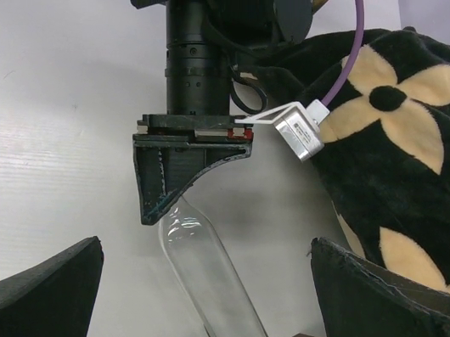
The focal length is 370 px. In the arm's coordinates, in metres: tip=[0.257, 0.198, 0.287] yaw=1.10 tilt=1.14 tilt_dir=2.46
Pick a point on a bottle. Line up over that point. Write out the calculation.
Bottle: at (192, 246)
Spot straight below the gripper: (101, 267)
Gap right in the image ≈ 0.100 m
Gap up in the image ≈ 0.025 m
Image right, in the arm's axes = (cos(yaw), sin(yaw)) = (cos(1.10), sin(1.10)) = (0.454, 0.891)
Image up, in the arm's axes = (-sin(yaw), cos(yaw)) = (-0.891, 0.454)
Move = gap right × image right + gap up × image up = 0.100 × (0.454, 0.891) + 0.025 × (-0.891, 0.454) = (0.023, 0.100) m
Goal = tip + move = (0.257, 0.198) + (0.023, 0.100) = (0.280, 0.298) m
Distance to move = √(0.023² + 0.100²) = 0.103 m
Lined up already (within 0.02 m)? 0.103 ≥ 0.02, so no
